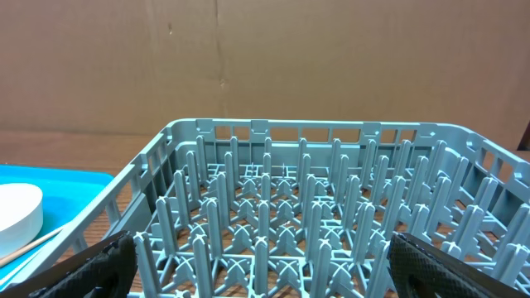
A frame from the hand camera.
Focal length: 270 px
1. how far is the point at (17, 217) off the gripper centerline, left or right (m)? Reply in plain English.
Estimate: 0.286 m left.
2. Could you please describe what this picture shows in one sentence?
A grey plastic dish rack with upright prongs stands on a brown wooden surface, with a blue tray holding a white round object to its left and a plain brown panel behind.
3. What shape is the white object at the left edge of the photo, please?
Rounded, with curved sides
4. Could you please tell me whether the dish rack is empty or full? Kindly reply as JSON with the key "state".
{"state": "empty"}
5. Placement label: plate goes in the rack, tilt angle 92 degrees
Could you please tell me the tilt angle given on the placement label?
92 degrees
